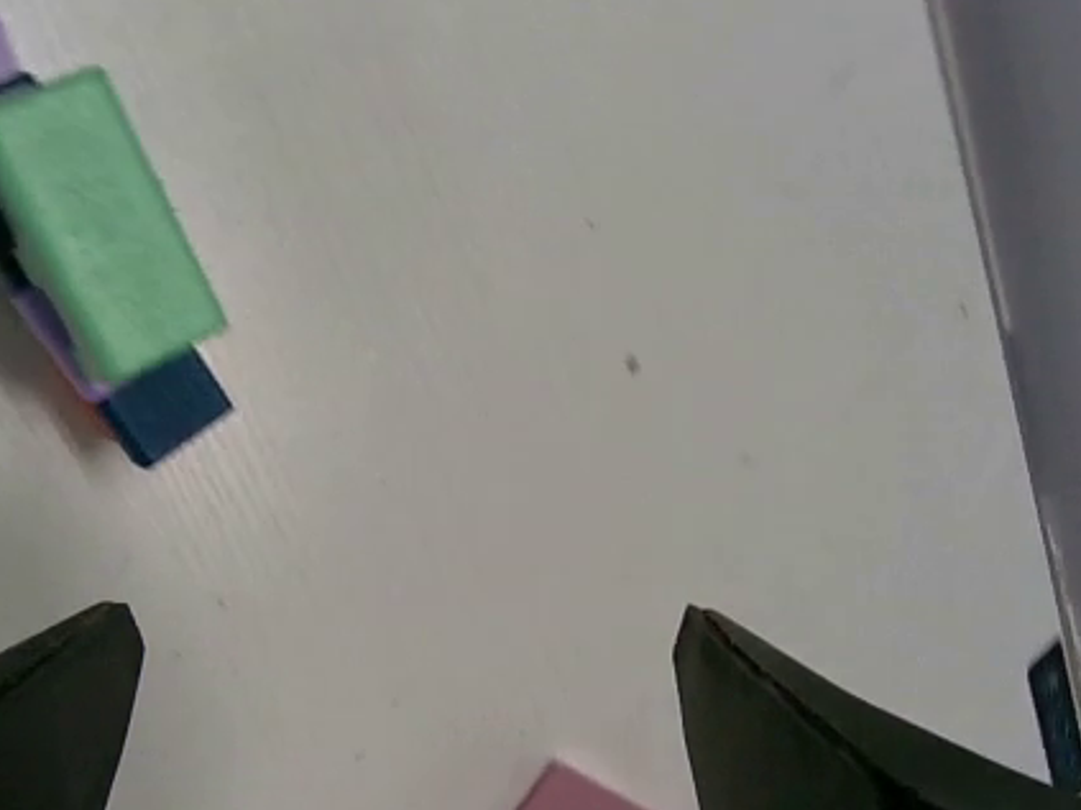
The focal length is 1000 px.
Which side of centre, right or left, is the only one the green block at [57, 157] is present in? left
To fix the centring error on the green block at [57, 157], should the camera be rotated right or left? left
